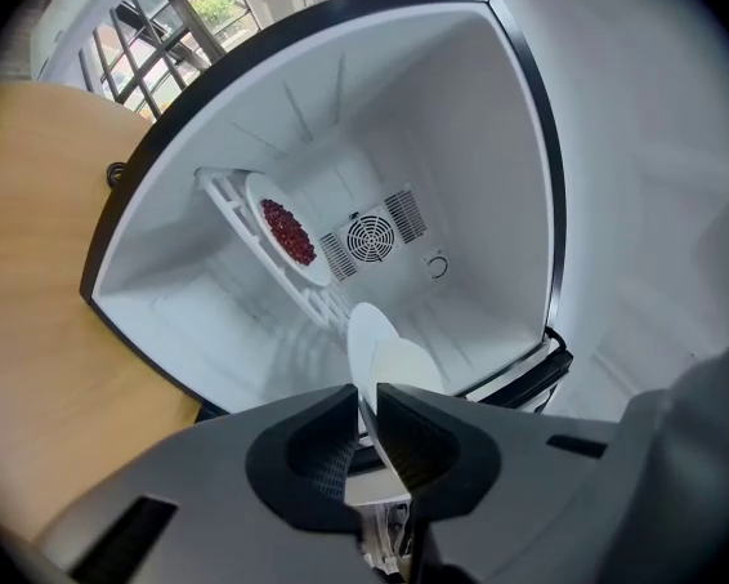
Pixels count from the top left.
Prompt: does the round vent seen at <369, 237> sit closer to the lens than the spot at pixel <327, 360> does
Response: yes

Prompt: Can you tell me whether the spot at pixel <197, 328> or the spot at pixel <285, 275> is closer to the camera?
Response: the spot at pixel <285, 275>

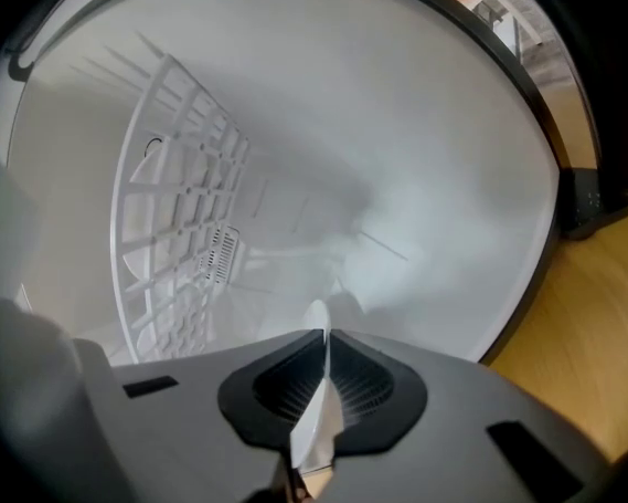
Prompt: does the spot at pixel <222, 280> sit closer to the lens than the spot at pixel <265, 344> does
Response: no

Prompt: Can you tell me whether the spot at pixel <302, 171> or the spot at pixel <329, 286> is closer to the camera?
Response: the spot at pixel <302, 171>

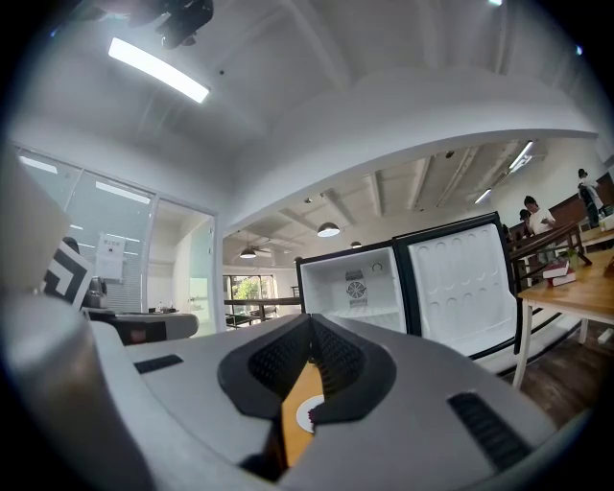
Prompt: does the spot at pixel <210, 316> sit closer to the lens than the fridge seen at <352, 285> does
Response: no

Prompt: Can you tell me whether the spot at pixel <420, 319> or the spot at pixel <247, 156> is closer to the camera?
Response: the spot at pixel <420, 319>

